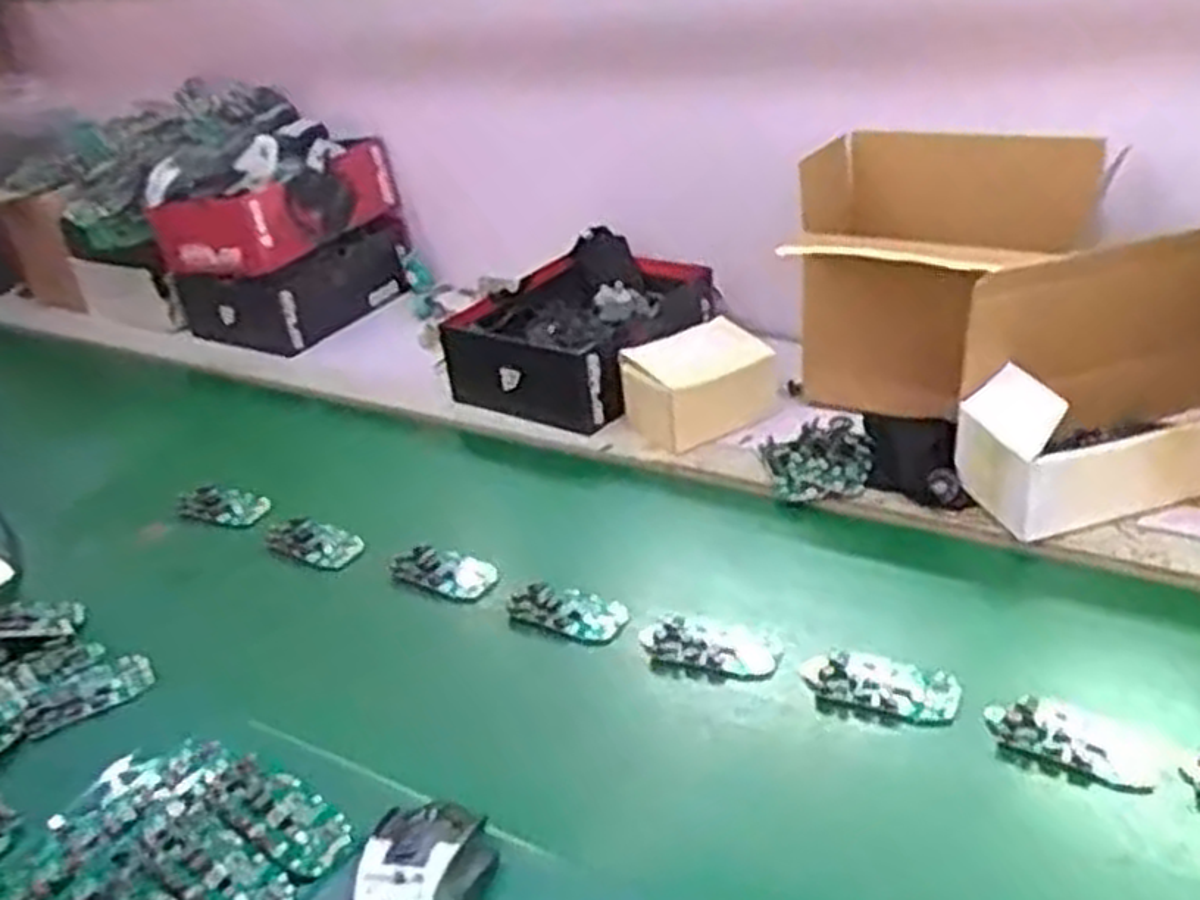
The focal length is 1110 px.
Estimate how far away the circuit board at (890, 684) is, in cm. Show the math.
Opposite edges: (800, 667), (959, 706)
True size: about 11.0 cm
Apparent size = sqrt((959 - 800)^2 + (706 - 667)^2) = 164 px
Distance = focal length * true size / apparent size = 1110 * 11.0 / 164 = 74.5 cm
